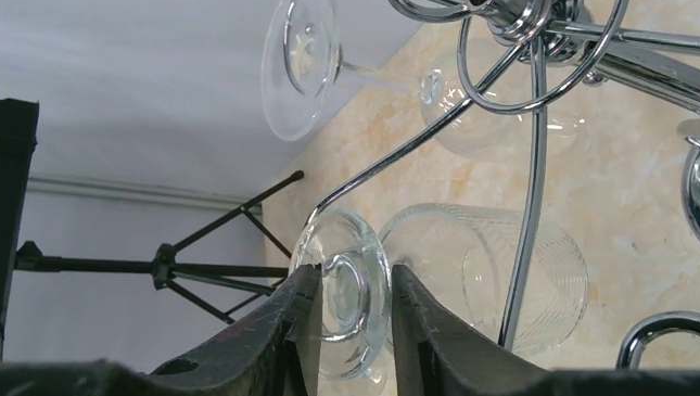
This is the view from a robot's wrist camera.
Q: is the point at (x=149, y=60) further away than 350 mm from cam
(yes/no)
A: yes
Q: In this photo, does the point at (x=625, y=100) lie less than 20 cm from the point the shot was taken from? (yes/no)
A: no
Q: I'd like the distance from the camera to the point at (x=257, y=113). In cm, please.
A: Maybe 81.9 cm.
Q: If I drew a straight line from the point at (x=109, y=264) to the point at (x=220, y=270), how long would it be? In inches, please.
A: I get 6.2 in.
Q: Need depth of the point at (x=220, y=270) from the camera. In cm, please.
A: Maybe 73.8 cm.
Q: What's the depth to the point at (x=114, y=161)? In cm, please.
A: Approximately 88.3 cm.
